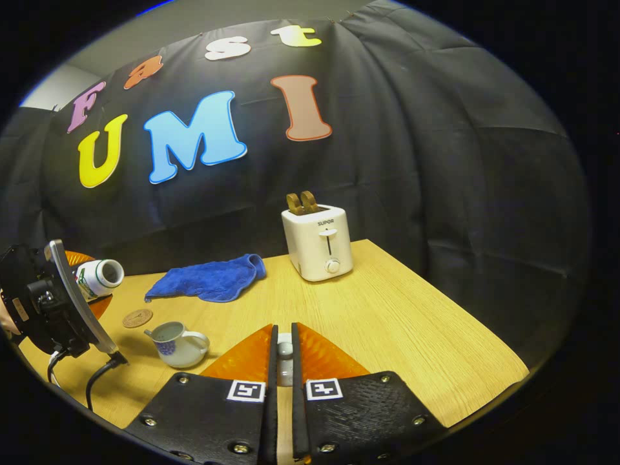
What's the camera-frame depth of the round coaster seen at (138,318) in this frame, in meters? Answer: Somewhere near 0.319 meters.
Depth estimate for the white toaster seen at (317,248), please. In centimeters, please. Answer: It's 42.7 centimeters away.
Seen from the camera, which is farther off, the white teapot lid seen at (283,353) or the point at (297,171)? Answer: The point at (297,171).
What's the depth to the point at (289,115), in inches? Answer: It's 23.6 inches away.
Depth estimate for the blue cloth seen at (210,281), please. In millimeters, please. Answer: Somewhere near 479 millimeters.
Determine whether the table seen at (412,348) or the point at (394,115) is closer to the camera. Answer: The table seen at (412,348) is closer.
